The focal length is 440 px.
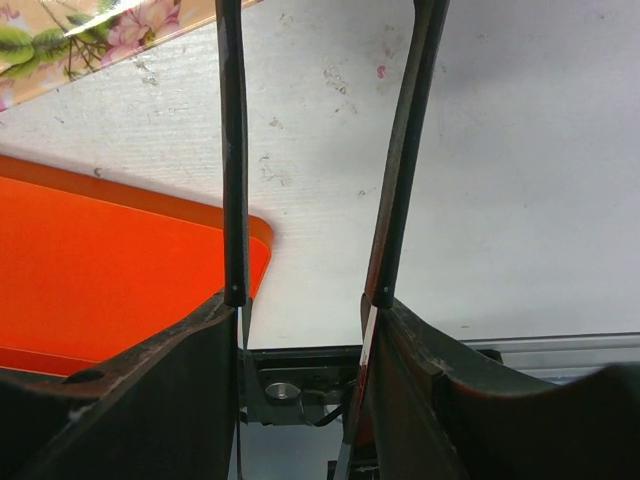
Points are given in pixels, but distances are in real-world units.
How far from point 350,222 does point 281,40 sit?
10.6 centimetres

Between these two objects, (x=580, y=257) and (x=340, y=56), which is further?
(x=580, y=257)

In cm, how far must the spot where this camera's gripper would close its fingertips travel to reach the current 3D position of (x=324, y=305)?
15.7

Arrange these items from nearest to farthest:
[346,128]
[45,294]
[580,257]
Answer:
[346,128] < [580,257] < [45,294]

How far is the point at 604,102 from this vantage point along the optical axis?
0.196 meters

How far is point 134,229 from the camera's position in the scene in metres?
0.248

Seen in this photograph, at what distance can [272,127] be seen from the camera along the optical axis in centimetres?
20.3

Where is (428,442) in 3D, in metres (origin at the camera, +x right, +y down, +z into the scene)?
(0.017, 0.032, 0.069)

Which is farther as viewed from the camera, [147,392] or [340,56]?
[340,56]

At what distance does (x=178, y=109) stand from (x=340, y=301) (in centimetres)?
16.6

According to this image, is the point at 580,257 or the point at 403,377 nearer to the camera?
the point at 403,377

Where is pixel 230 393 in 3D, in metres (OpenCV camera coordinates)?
(-0.024, 0.041, 0.116)

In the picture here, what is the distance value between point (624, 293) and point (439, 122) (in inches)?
7.83

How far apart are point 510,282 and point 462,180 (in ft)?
0.323

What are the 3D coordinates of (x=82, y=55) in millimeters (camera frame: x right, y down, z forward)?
(-93, -72, 167)

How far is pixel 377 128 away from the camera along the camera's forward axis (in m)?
0.205

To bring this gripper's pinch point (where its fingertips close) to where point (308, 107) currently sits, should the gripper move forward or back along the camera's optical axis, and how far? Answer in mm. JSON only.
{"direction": "forward", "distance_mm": 47}

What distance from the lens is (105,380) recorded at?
2.57 inches

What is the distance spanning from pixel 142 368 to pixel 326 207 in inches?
6.82

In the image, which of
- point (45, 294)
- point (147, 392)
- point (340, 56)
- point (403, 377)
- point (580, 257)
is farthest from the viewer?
point (45, 294)

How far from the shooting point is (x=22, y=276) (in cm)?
27.7

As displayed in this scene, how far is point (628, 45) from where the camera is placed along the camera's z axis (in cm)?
17.8

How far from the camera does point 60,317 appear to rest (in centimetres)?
31.0

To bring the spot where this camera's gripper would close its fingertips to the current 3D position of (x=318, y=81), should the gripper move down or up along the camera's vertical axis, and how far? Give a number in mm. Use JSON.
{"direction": "up", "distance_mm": 87}

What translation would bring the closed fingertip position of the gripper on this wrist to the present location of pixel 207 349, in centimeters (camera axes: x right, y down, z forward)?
(-1.8, 0.5, -5.8)

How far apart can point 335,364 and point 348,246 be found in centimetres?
13.9

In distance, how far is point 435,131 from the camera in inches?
8.11
